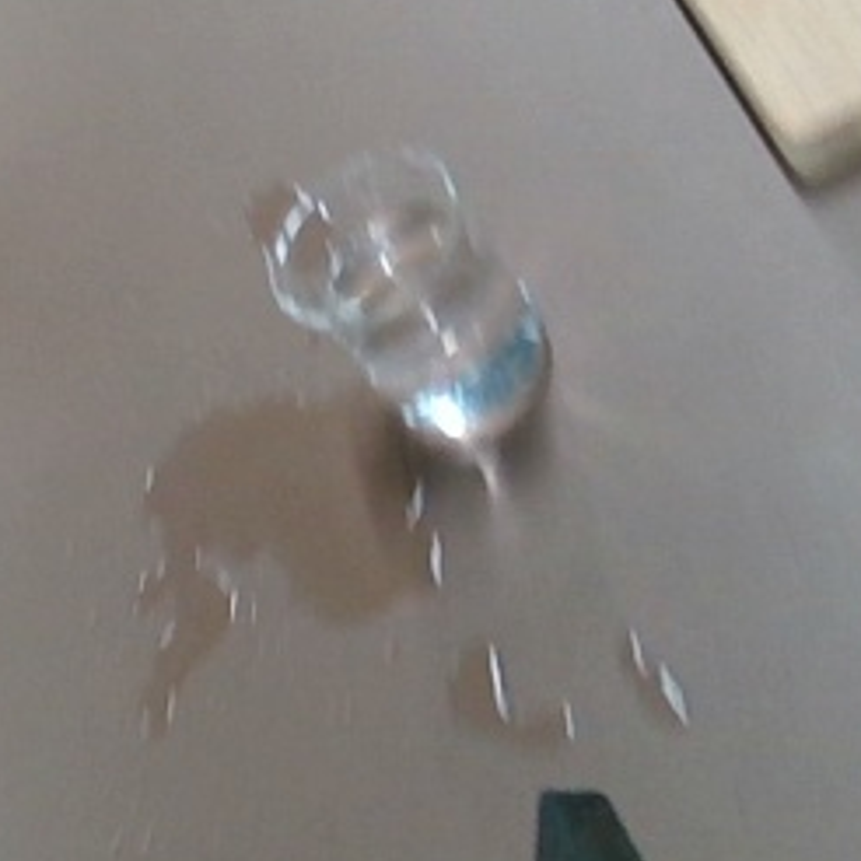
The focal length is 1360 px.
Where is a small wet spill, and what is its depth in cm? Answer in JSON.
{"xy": [481, 684], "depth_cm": 30.0}
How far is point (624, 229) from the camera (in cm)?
34.5
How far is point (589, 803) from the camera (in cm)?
14.3
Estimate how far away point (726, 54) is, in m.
0.34
